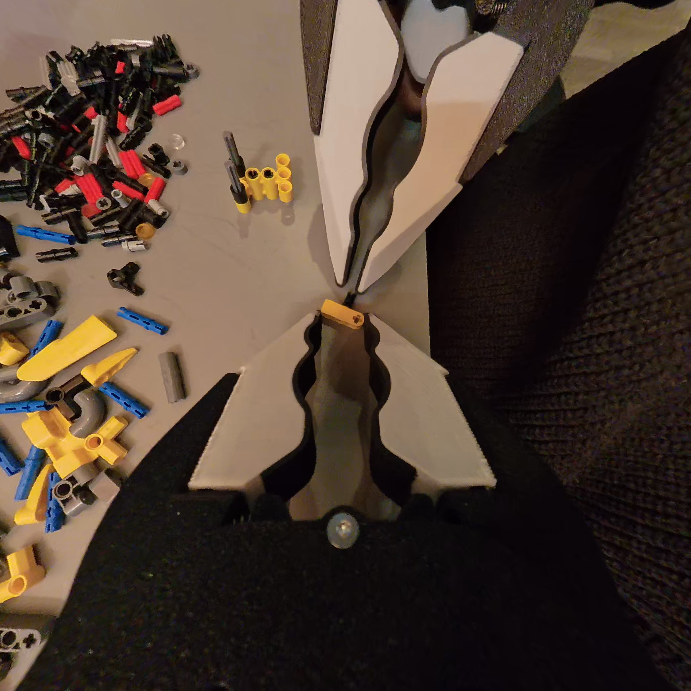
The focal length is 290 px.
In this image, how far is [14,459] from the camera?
0.415ft

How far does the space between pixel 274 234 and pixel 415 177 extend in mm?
83

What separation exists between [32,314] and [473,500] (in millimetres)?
191

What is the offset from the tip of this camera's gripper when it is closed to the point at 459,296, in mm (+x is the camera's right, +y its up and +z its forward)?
(69, 15, 22)

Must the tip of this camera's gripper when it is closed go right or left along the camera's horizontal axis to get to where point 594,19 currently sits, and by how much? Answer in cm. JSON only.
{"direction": "right", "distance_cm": 109.7}

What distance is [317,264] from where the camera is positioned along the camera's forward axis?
0.162 metres

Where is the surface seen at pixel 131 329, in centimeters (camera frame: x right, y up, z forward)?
(-10.7, 0.8, 14.5)

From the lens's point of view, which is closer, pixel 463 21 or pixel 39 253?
pixel 463 21

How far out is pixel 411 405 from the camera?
83 millimetres

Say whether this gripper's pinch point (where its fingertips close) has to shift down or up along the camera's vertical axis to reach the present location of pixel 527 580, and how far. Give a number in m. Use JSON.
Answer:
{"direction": "down", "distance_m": 0.052}

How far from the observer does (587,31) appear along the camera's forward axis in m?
1.264

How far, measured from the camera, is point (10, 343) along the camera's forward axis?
0.131 m

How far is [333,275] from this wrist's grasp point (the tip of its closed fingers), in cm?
2.7

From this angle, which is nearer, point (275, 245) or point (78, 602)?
point (78, 602)

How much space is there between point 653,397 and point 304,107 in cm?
22.8

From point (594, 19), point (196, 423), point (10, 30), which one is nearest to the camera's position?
point (196, 423)

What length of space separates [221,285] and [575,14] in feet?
0.542

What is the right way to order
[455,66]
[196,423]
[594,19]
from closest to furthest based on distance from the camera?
1. [196,423]
2. [455,66]
3. [594,19]

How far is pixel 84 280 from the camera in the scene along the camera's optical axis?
5.78 inches

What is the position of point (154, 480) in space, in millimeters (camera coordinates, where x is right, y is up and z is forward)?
(-42, -30, 64)

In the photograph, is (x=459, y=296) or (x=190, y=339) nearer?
(x=190, y=339)

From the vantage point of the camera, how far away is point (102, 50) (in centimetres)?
16.9

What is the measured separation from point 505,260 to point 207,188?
17.4cm

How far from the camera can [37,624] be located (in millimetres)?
115

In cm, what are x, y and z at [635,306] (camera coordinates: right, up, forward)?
(10.5, 1.4, 10.5)

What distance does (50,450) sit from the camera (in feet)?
0.417

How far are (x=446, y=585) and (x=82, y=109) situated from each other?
258 mm
